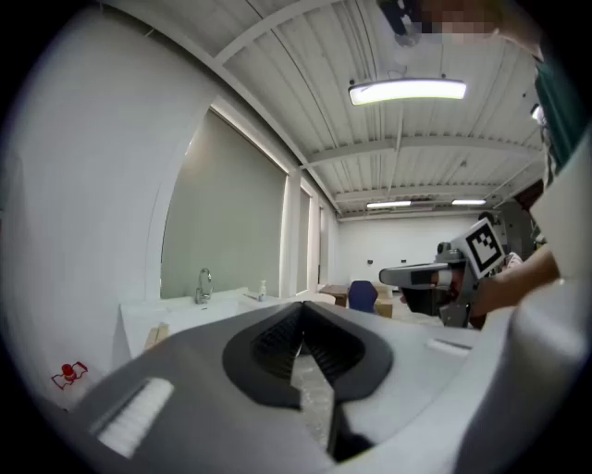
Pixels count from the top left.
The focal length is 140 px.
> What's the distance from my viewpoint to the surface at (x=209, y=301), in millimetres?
approx. 864 mm
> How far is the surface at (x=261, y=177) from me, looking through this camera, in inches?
approx. 68.9 in
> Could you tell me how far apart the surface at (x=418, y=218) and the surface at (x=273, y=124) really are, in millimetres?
approx. 4927 mm
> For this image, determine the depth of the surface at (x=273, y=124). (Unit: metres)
approx. 1.445 m
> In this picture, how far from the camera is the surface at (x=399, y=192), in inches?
approx. 118.9 in
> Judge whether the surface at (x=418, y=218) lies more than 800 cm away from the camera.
no
